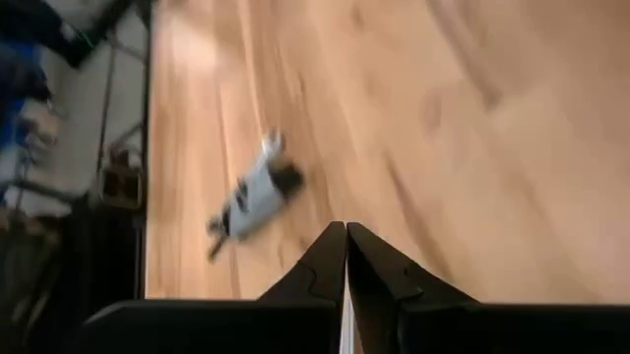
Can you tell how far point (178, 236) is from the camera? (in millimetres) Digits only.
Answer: 332
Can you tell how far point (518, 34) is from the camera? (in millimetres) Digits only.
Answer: 196
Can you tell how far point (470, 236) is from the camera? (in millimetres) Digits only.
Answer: 180
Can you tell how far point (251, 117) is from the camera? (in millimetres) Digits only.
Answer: 317
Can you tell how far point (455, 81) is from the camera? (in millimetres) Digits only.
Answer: 209
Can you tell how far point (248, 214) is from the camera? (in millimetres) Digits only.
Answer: 259
